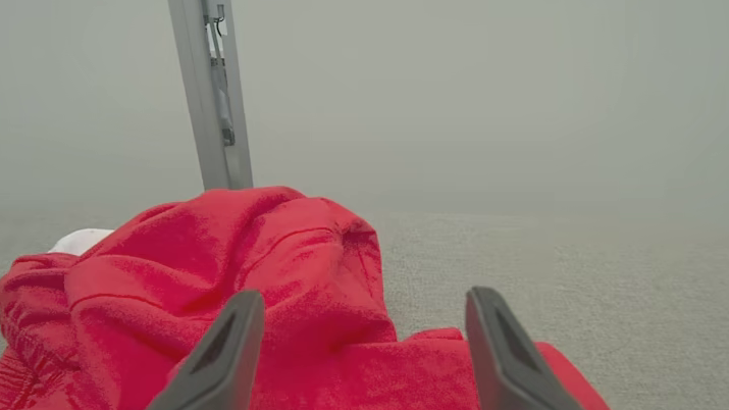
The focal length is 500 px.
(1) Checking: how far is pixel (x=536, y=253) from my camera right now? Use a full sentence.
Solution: From where the picture was taken, pixel (x=536, y=253) is about 0.37 meters away.
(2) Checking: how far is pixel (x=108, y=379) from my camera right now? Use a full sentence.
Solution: From where the picture was taken, pixel (x=108, y=379) is about 0.18 meters away.
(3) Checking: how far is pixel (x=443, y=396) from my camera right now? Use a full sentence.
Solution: From where the picture was taken, pixel (x=443, y=396) is about 0.19 meters away.
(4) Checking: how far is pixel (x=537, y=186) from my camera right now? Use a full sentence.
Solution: From where the picture was taken, pixel (x=537, y=186) is about 0.68 meters away.
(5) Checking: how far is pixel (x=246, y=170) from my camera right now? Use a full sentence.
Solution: From where the picture was taken, pixel (x=246, y=170) is about 0.72 meters away.
